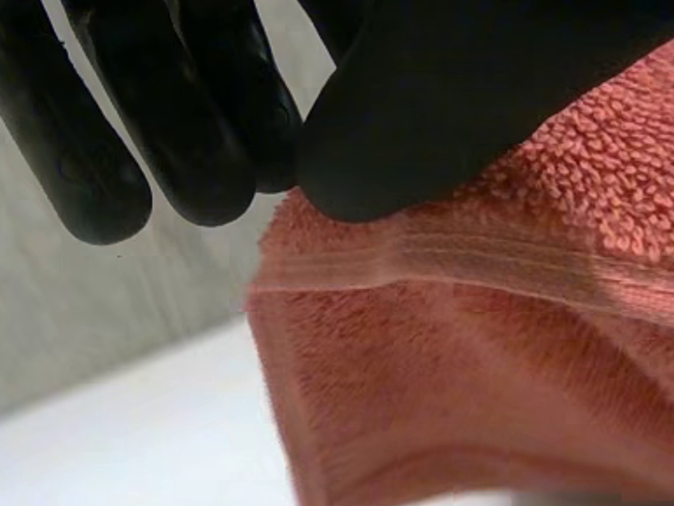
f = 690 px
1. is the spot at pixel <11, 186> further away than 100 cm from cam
Nope
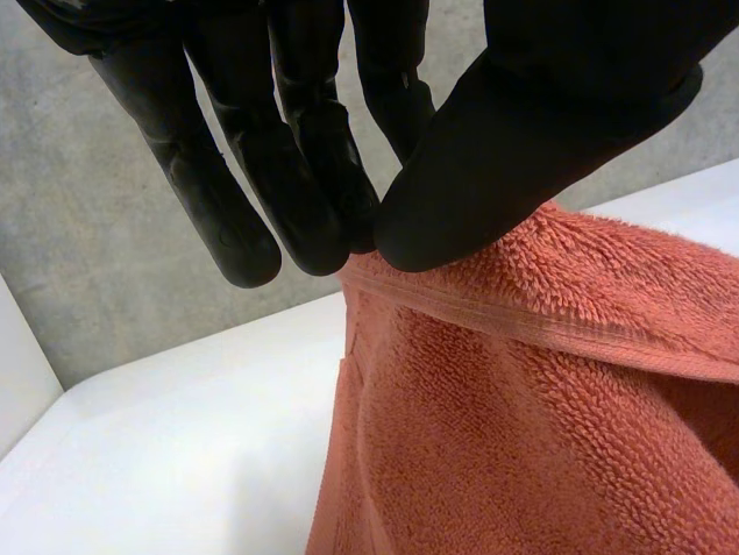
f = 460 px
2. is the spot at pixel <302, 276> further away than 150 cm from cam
Nope
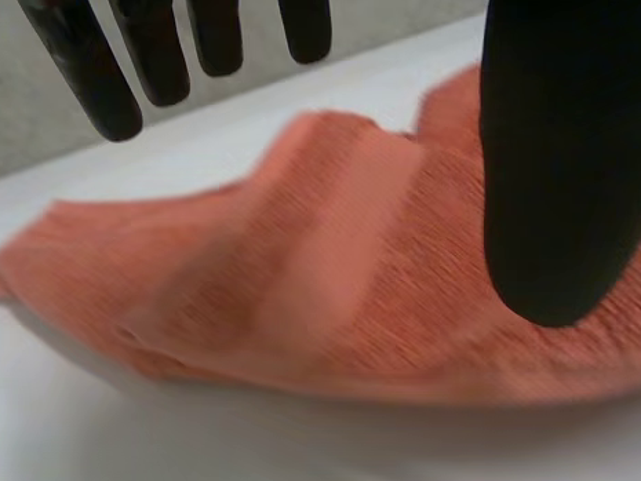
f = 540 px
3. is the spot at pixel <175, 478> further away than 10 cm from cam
Yep
